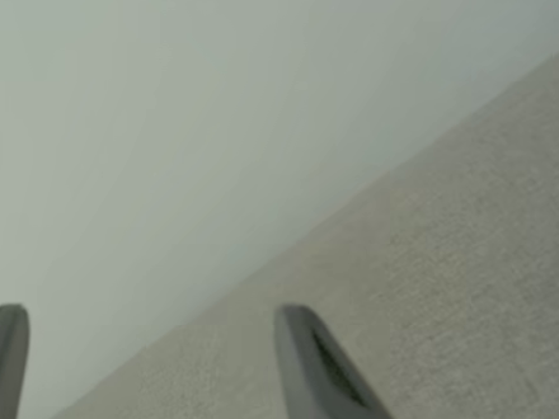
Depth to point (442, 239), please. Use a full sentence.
In camera coordinates, point (442, 239) has a depth of 34.2 cm.
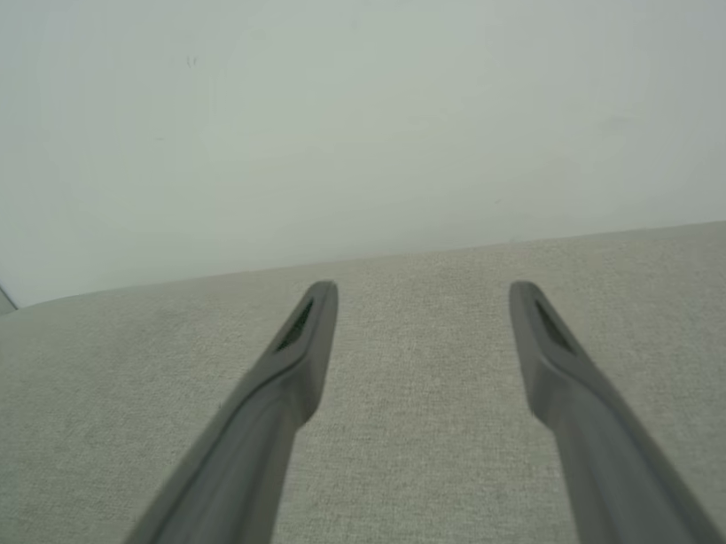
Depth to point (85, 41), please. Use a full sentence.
In camera coordinates, point (85, 41) has a depth of 64.4 cm.
